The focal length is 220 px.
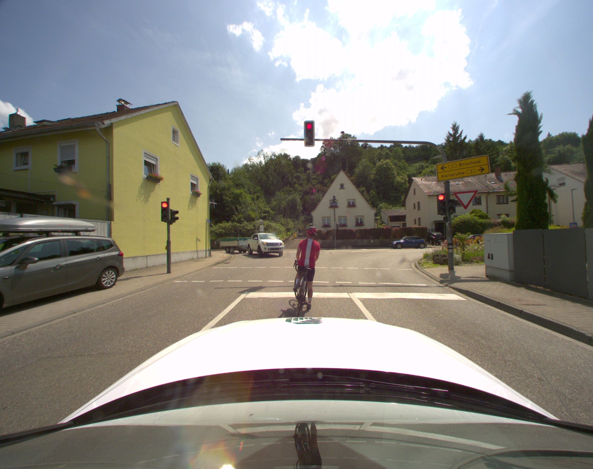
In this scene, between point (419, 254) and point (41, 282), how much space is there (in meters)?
18.2

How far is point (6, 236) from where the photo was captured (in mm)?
5587

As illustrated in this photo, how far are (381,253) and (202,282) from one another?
46.3 ft

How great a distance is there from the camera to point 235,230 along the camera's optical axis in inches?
1336

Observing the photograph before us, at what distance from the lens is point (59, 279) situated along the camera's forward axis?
537cm

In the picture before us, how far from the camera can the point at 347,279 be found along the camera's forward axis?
744cm

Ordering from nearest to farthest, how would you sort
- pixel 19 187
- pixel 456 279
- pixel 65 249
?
pixel 65 249
pixel 456 279
pixel 19 187

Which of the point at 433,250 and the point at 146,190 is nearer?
the point at 146,190

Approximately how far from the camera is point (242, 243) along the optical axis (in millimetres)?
21635

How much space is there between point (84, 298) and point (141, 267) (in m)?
5.31

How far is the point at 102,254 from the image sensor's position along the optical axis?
22.1ft

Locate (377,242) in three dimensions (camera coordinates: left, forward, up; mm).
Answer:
(-10025, 28806, -1207)

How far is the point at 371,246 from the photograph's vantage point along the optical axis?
2887 cm

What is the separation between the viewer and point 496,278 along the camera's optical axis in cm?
689

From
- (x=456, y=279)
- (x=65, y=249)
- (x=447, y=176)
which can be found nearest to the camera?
(x=65, y=249)

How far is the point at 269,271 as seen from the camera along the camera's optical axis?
9409 mm

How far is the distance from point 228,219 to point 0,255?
1499 inches

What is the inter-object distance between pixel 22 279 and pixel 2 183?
430 inches

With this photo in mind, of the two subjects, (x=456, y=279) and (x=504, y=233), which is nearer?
(x=504, y=233)

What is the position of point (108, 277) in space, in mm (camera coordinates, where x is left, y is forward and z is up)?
(6031, 6948, -1372)

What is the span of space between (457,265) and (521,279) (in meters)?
4.12

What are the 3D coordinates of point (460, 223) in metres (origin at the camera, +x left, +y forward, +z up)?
(-20.76, 28.85, 1.22)
